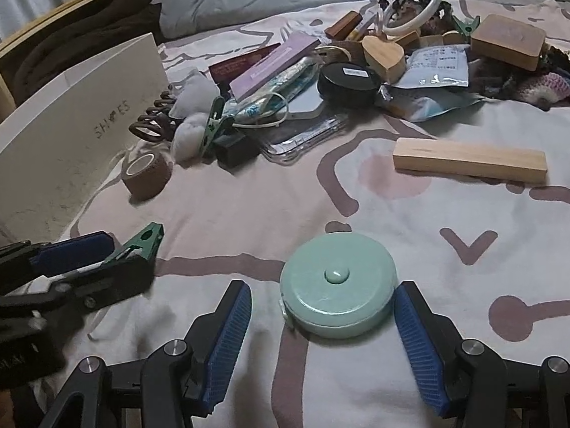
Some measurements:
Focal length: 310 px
Query: Please say which way the wooden block seen at (469, 160) must be moved horizontally for it to be centred in this photo.
[A] left
[B] right
Result: A
Query: left or right: which way does the mint-green round tape measure go to reach the wooden block seen at (469, 160)?
[A] right
[B] left
Result: A
Query: On screen, must the mint-green round tape measure move down or up to reach the wooden block seen at (469, 160)?
[A] down
[B] up
Result: B
Query: Is a gripper opening of 3 cm too small to fit around the mint-green round tape measure?
[A] No
[B] Yes
Result: B
